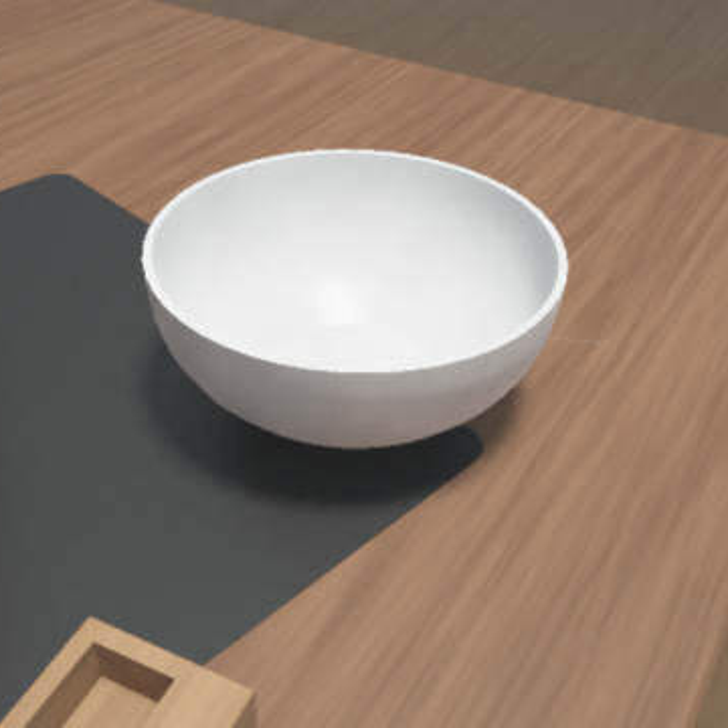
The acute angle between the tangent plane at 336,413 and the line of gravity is 11 deg.
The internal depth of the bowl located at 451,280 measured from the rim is 0.052 m.
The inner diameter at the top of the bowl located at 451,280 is 0.124 m.
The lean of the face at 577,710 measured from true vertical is 90 deg.
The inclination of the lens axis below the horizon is 38 deg.
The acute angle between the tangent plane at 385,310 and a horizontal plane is 33 deg.
